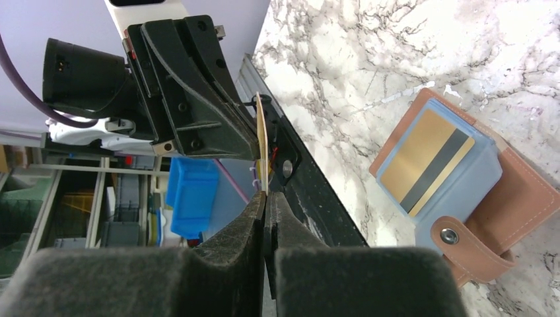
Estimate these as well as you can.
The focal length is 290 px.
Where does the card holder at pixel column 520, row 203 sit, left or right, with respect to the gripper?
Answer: Right.
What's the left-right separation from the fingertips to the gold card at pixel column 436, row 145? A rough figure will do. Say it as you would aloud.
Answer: Right by fourteen centimetres.
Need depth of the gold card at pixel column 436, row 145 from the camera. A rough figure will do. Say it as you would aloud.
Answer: Twenty-four centimetres.
